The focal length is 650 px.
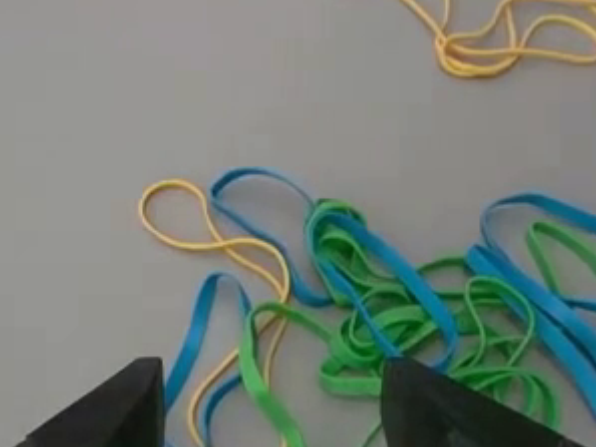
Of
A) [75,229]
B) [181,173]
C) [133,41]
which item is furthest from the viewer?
[133,41]

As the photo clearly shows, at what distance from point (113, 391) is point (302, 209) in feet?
0.655

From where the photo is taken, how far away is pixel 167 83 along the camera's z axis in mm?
319

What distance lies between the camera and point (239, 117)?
12.17 inches

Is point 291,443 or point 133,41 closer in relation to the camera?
point 291,443

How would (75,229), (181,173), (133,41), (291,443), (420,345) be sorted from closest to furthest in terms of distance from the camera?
(291,443)
(420,345)
(75,229)
(181,173)
(133,41)

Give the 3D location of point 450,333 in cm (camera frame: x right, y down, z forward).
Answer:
(5.4, 4.0, 23.9)

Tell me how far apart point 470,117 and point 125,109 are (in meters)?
0.162

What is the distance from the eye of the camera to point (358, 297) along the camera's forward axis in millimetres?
246

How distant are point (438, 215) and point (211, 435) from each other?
133 mm

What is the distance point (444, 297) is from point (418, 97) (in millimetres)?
109

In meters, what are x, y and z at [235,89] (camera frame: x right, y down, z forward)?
(-0.031, -0.065, 0.320)

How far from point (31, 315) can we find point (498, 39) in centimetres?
26.4

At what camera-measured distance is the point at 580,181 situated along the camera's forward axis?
0.302m

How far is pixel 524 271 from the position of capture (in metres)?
0.274

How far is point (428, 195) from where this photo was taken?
29.1 centimetres

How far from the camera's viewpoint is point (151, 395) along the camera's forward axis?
0.286 ft

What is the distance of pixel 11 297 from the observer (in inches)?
9.72

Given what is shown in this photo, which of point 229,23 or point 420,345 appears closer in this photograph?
point 420,345

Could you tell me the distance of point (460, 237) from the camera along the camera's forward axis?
11.03 inches

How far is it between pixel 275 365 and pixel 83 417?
16.8cm

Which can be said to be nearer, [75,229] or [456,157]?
[75,229]

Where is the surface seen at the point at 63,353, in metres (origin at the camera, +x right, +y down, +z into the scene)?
(-0.090, 0.050, 0.236)
